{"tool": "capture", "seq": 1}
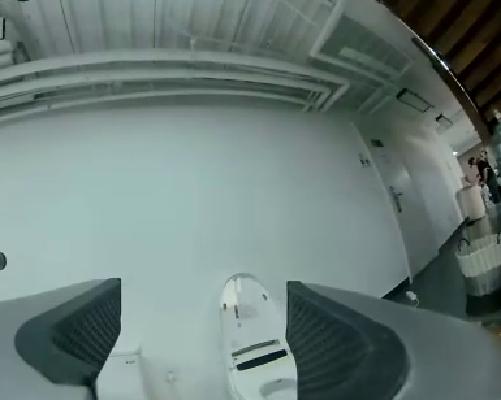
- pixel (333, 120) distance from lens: 2.42 m
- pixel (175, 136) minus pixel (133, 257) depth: 0.41 m
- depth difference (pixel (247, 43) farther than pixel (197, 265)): 0.37 m
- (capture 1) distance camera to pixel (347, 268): 1.68 m
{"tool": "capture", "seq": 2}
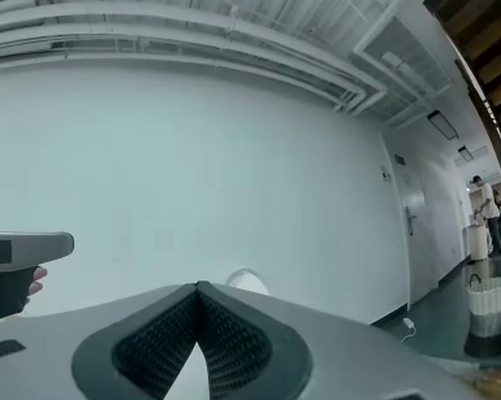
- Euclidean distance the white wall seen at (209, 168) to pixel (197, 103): 0.54 m
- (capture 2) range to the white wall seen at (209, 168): 1.22 m
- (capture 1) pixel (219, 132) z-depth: 1.62 m
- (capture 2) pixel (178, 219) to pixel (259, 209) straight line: 0.53 m
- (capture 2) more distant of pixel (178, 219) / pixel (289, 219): Pixel (289, 219)
